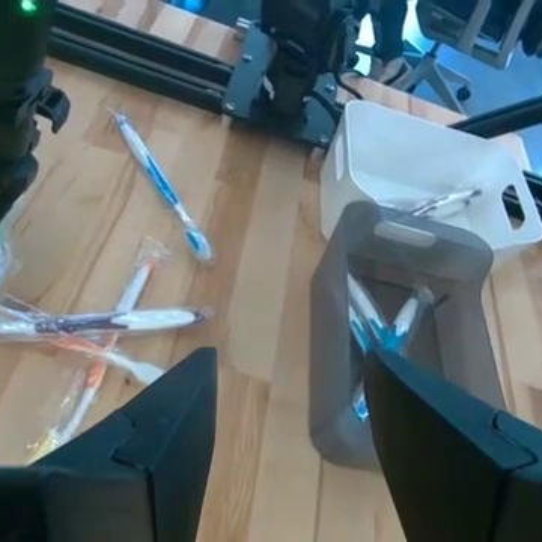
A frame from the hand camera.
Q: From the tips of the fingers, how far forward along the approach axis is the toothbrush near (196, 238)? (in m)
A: 0.308 m.
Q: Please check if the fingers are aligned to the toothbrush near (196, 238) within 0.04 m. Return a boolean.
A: False
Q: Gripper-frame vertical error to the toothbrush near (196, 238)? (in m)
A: Down by 0.058 m.
